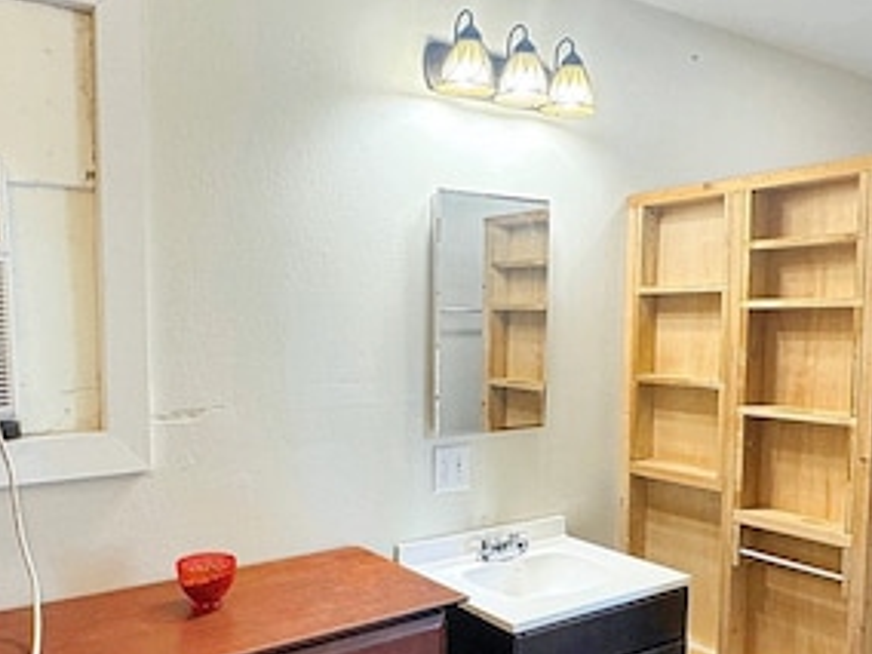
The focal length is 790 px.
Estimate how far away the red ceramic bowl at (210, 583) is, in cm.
164.8
